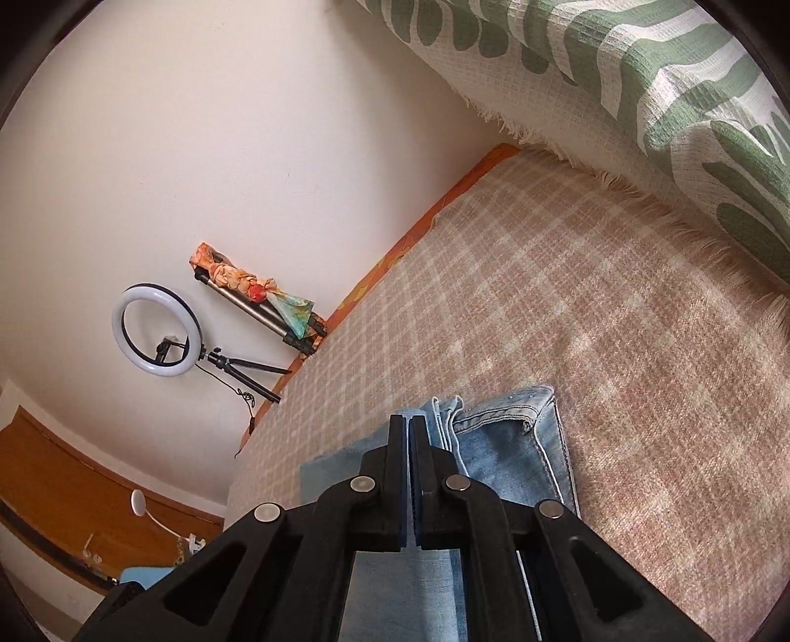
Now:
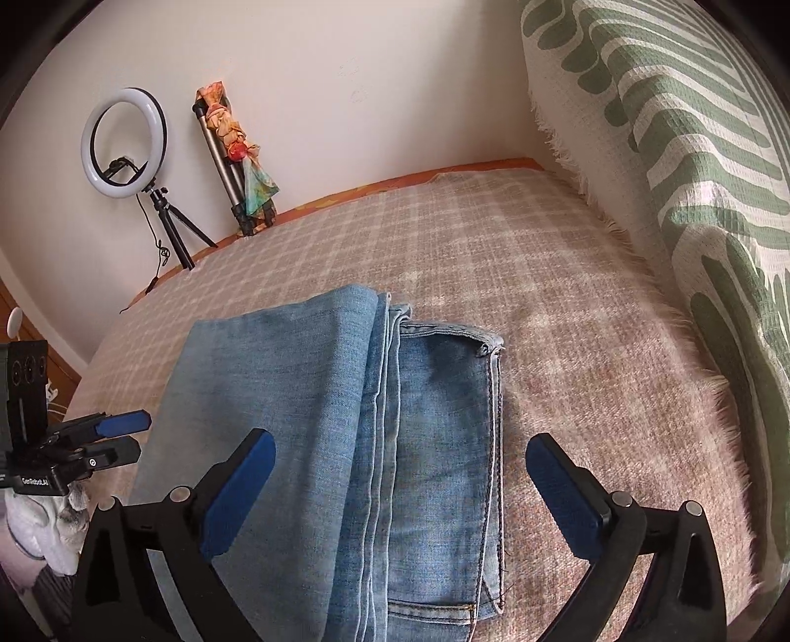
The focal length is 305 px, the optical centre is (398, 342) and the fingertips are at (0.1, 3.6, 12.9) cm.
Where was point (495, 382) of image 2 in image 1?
[548, 448]
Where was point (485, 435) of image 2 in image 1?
[554, 498]
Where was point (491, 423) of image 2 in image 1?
[555, 486]
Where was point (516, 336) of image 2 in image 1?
[564, 373]
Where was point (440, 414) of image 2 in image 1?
[515, 488]
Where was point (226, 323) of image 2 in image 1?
[325, 462]
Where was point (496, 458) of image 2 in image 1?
[574, 509]
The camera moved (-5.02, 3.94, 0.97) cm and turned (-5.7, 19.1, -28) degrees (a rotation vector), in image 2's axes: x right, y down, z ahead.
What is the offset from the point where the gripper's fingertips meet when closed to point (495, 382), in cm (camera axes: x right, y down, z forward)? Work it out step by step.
In image 1: (548, 448)
Lens distortion: large, but it has little effect on this depth
With the camera's turn undone = (548, 448) rotated by (5.7, -19.1, 28) degrees = (385, 438)
Disparity in x = 385 - 495 = -110 px
Pixels from centre = 385 - 398 = -13 px
Depth = (focal length * move right - pixels from centre * move ahead) / disparity = (305 * (-5.02) - (-13) * 0.97) / (-110) = (-1531.1 - (-12.61)) / (-110) = -1518.49 / (-110) = 13.8 cm
Right of the camera ≈ 4.6 cm
Down from the camera ≈ 1.9 cm
Offset = (right, down, depth) - fingertips = (4.6, 1.9, 13.8) - (0.1, 3.6, 12.9) = (4.5, -1.7, 0.9) cm
Between the fingers? maybe
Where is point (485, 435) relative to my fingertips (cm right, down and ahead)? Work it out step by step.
In image 1: (554, 498)
Lens distortion: large, but it has little effect on this depth
With the camera's turn undone = (554, 498) rotated by (5.7, -19.1, 28) degrees = (368, 479)
Disparity in x = 368 - 485 = -117 px
Pixels from centre = 368 - 398 = -30 px
Depth = (focal length * move right - pixels from centre * move ahead) / disparity = (305 * (-5.02) - (-30) * 0.97) / (-117) = (-1531.1 - (-29.1)) / (-117) = -1502 / (-117) = 12.8 cm
Right of the camera ≈ 3.9 cm
Down from the camera ≈ 4.2 cm
Offset = (right, down, depth) - fingertips = (3.9, 4.2, 12.8) - (0.1, 3.6, 12.9) = (3.8, 0.6, -0.1) cm
Between the fingers? maybe
